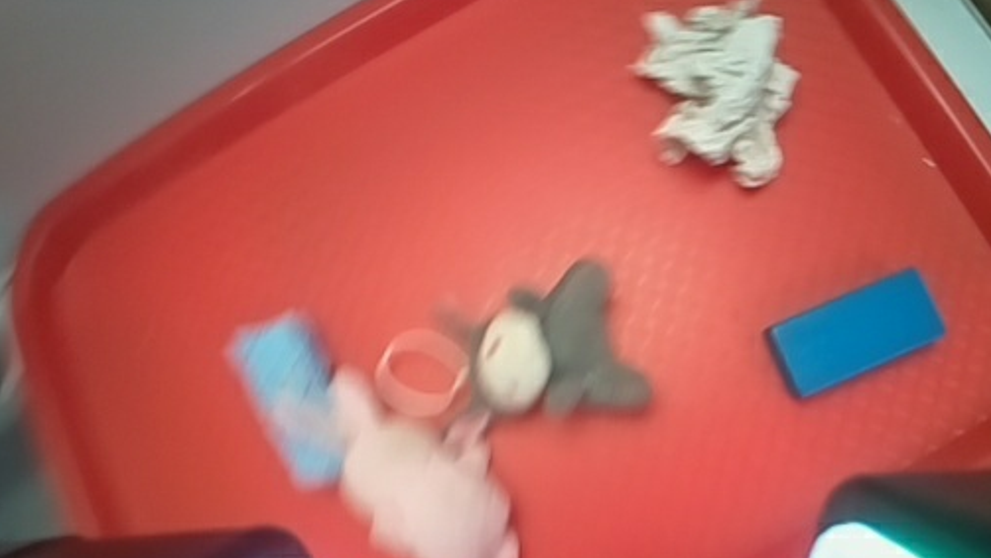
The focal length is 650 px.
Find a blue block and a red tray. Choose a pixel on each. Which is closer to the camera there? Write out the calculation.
Blue block: pixel (869, 328), depth ≈ 24.6 cm
Red tray: pixel (448, 144), depth ≈ 28.4 cm
Comparison: 24.6 < 28.4
Answer: blue block
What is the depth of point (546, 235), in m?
0.274
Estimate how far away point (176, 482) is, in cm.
27.4
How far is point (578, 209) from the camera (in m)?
0.274
